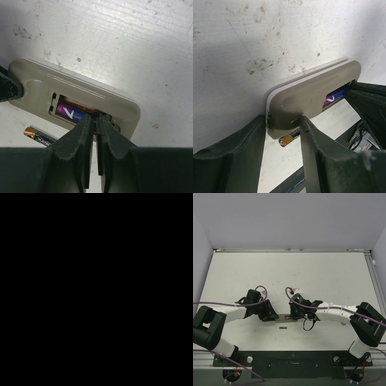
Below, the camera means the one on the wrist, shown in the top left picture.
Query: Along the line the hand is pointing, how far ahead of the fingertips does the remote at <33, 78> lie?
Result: 1.3 inches
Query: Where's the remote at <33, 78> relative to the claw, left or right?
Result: Left
